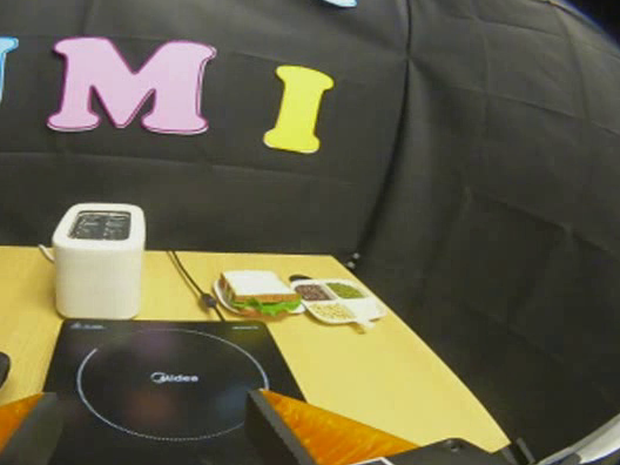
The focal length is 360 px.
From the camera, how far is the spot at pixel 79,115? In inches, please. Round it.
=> 26 in.
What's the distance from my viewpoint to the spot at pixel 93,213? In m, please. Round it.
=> 0.51 m.
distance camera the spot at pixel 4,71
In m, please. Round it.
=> 0.52 m.
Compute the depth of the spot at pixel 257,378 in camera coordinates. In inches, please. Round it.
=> 15 in.
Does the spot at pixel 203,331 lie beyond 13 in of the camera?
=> Yes.
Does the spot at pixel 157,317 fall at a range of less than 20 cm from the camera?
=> No.
